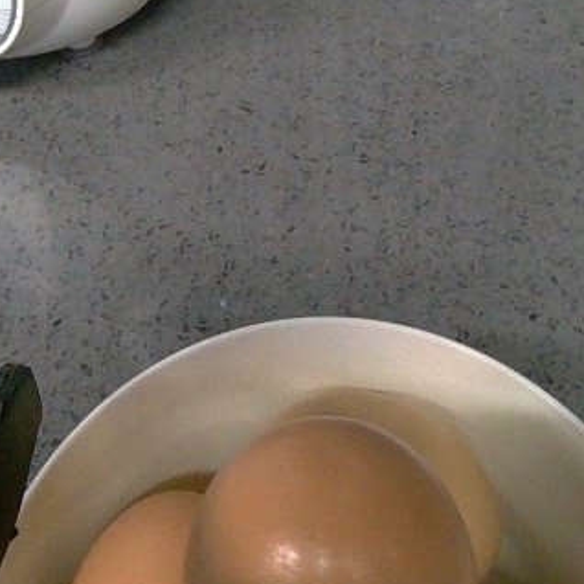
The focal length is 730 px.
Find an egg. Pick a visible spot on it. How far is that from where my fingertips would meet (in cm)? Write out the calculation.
Where the fingertips would meet: at (323, 388), depth ≈ 10.0 cm
Egg: at (331, 550), depth ≈ 9.0 cm
Ahead = object depth − fingertip depth = 9.0 − 10.0 = -1.0 cm
Right of the fingertips ≈ 0.0 cm
Down from the fingertips ≈ 1.8 cm
Straight-line distance = √(ahead² + right² + down²) = √((-1.0)² + 0.0² + 1.8²) = 2.1 cm
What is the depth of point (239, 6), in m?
0.32
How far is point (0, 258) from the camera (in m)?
0.23
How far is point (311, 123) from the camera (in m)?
0.27
